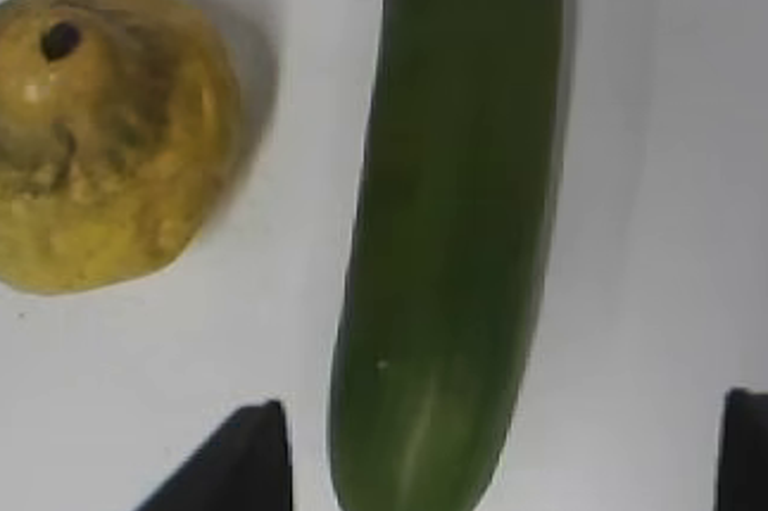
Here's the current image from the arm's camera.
How long is a straight line from the fingertips to the cucumber in cm?
14

How far to the side of the end effector does the pear lie in cm? Count right as positive.
-8

Is the pear beyond where the jaws end up after a 20 cm advance along their pointing direction? True or false?
False.

